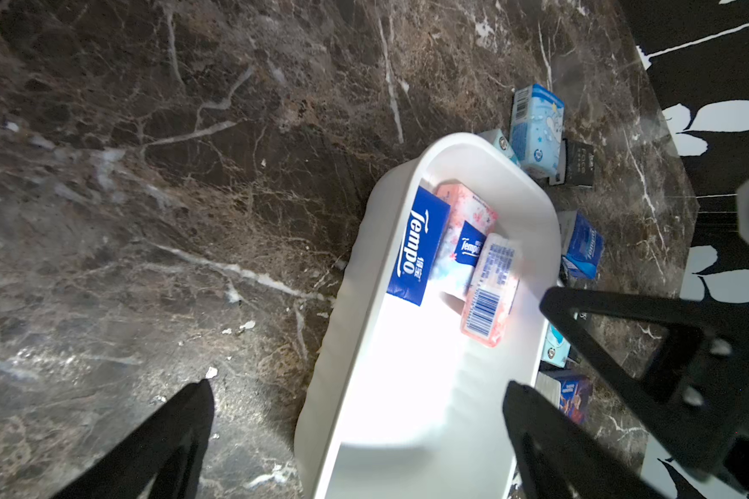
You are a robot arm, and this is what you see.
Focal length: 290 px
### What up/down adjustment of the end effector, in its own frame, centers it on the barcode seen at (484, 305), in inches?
down by 2.1

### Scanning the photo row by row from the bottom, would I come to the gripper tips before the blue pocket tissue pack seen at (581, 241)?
Yep

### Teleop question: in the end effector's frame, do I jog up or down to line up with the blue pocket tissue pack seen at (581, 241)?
down

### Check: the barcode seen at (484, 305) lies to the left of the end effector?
Nope

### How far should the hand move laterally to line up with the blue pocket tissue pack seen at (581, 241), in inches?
right by 9.5

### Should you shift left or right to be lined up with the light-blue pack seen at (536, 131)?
right

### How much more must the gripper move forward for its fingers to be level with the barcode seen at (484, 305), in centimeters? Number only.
10.7

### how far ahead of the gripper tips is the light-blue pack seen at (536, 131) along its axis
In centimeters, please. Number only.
22.1

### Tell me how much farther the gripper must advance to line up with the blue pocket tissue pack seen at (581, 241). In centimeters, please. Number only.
22.1

